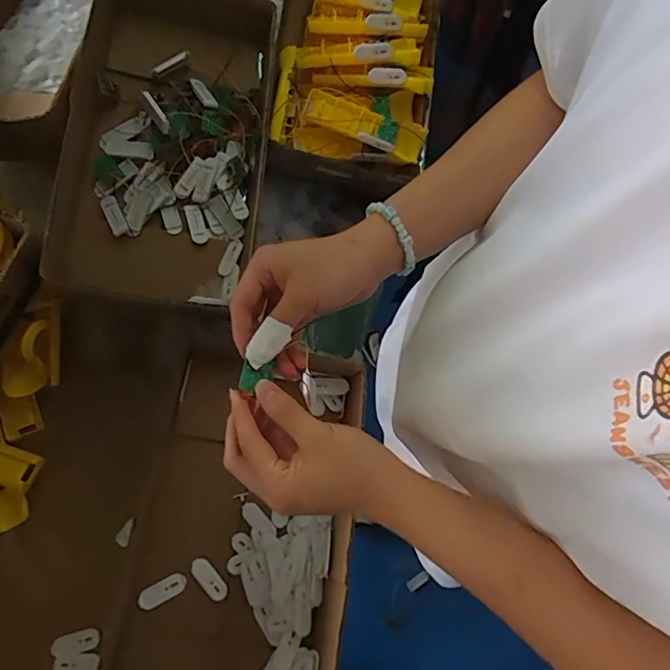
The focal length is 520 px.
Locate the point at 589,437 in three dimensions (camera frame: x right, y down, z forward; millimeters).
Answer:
(108, 43, 228)

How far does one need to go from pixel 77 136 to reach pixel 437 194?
0.438 m

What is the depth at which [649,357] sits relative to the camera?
0.201 m

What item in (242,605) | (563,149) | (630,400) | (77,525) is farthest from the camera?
(77,525)

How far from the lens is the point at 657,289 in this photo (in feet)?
0.645

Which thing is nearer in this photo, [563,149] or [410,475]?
[563,149]

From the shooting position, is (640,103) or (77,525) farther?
(77,525)

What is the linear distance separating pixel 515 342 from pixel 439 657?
128.5 centimetres

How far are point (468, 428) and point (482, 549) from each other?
0.247 ft

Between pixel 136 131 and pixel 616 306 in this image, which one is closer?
pixel 616 306

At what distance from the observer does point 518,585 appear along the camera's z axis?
311 mm

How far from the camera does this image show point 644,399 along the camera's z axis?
0.201 metres

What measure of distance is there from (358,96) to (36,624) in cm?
76.3

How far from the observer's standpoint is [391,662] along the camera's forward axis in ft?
4.167

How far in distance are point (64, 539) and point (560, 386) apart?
613 mm

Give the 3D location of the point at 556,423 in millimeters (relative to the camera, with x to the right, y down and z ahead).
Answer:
(103, 41, 248)

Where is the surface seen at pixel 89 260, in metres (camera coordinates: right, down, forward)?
(-0.274, -0.084, 0.557)

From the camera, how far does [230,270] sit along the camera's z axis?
63.2cm

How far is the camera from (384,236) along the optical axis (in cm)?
38.2

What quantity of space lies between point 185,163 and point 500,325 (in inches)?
19.88

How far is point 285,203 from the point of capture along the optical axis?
0.714 meters

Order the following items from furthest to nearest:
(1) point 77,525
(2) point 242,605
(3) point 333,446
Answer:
(1) point 77,525, (2) point 242,605, (3) point 333,446

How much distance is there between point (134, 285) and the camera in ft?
1.925
